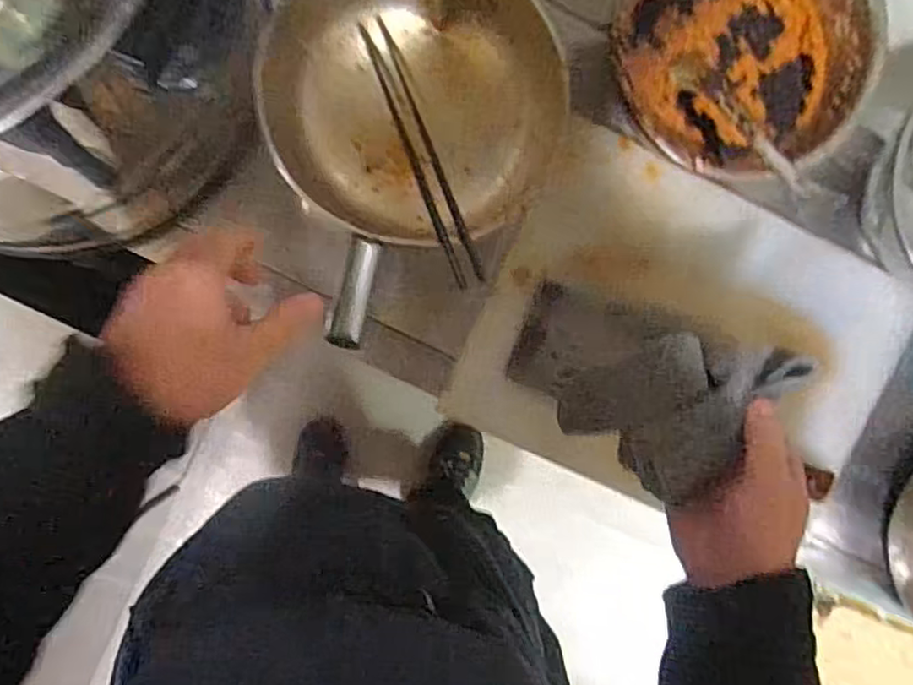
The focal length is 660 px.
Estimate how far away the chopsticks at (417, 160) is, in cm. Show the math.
Opposite edges: (365, 24), (467, 287)
Real span ≈ 23.3 cm
Span in pixels = √((467 − 365)² + (287 − 24)²) = 282 px
Distance = focal length × real span / span in pixels = 660 × 23.3 / 282 = 54.5 cm
